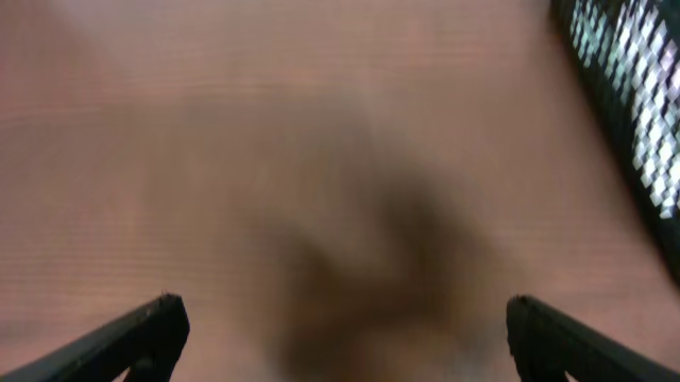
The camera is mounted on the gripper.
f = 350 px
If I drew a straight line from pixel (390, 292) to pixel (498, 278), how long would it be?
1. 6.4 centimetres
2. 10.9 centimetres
1

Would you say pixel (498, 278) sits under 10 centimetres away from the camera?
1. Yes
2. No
2

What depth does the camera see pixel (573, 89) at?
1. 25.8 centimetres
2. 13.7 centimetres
1

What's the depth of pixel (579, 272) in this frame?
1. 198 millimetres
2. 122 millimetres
1

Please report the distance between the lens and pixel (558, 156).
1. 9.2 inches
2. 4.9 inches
1

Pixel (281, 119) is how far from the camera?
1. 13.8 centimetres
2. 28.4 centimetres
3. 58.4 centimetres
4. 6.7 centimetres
2

